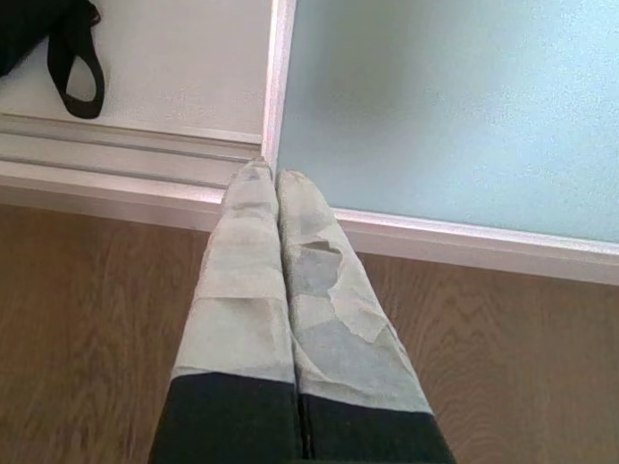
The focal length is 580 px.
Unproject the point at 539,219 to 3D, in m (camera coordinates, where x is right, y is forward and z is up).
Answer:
(0.254, 0.693, 0.015)

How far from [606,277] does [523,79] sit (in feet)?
1.378

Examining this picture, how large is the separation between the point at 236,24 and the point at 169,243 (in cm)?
32.7

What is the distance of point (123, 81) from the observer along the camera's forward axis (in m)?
0.747

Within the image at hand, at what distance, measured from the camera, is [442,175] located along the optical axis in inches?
24.53

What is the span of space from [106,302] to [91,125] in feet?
0.766

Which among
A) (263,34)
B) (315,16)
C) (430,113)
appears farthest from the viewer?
(263,34)

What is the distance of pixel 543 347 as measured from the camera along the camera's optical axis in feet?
2.535

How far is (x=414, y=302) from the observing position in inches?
30.31

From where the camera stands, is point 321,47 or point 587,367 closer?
point 321,47

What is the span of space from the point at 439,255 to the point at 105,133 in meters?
0.465

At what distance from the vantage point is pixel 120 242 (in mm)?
740

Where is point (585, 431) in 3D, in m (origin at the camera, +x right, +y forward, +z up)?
(0.321, 0.738, -0.236)

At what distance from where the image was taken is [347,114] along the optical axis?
53.8 centimetres

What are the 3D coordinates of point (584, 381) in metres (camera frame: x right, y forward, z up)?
(0.331, 0.763, -0.183)

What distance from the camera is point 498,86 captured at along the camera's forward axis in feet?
1.623

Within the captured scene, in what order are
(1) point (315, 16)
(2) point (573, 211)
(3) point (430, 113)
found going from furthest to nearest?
(2) point (573, 211) > (3) point (430, 113) > (1) point (315, 16)

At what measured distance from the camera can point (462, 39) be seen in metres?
0.449

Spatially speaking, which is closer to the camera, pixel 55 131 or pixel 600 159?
pixel 600 159

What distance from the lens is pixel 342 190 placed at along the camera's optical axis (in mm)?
663

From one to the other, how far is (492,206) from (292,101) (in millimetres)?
277

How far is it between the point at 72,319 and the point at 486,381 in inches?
20.38

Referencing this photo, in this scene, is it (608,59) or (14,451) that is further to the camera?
(14,451)
